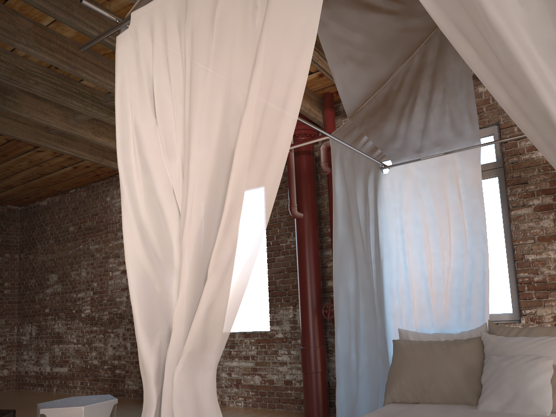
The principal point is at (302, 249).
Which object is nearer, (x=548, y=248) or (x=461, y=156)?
(x=461, y=156)

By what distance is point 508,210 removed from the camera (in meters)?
4.29

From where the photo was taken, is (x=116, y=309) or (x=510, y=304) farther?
(x=116, y=309)

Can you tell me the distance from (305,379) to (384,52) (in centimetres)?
333

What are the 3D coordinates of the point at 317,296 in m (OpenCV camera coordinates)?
(0.16, 0.48, 4.96)

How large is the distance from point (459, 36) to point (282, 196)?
15.2 ft

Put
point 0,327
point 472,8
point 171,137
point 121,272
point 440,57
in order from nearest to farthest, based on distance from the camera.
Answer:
point 472,8 < point 171,137 < point 440,57 < point 121,272 < point 0,327

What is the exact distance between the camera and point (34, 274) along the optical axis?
860cm

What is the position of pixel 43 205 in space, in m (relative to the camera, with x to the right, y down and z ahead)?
(-4.67, -0.80, 8.63)

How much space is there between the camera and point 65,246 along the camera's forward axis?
8101mm

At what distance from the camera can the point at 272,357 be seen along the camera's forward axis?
5.51 m

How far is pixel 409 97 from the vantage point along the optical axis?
286 centimetres

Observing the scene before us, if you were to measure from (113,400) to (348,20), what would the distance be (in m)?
3.15

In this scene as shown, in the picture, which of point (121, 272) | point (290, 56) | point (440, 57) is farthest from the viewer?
point (121, 272)

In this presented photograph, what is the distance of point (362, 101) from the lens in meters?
2.74

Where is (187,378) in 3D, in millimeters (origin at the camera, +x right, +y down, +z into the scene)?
(-329, 371, 1384)

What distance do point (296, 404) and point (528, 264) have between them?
2.81m

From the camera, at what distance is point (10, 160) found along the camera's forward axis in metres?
6.78

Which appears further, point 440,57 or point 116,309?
point 116,309

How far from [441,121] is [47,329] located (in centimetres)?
768

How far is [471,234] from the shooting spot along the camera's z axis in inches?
123

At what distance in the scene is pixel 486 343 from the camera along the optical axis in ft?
9.35

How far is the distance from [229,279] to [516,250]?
3.49 meters
